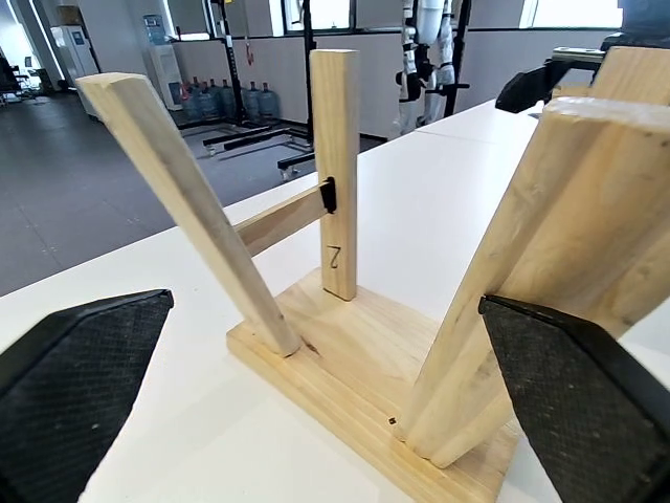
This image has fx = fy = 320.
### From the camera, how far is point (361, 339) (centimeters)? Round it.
Approximately 27 cm

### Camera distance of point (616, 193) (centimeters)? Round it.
Approximately 7 cm

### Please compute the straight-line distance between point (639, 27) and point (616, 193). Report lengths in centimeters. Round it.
Approximately 24 cm

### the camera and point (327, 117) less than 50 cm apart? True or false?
True

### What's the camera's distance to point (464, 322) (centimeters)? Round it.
Approximately 11 cm

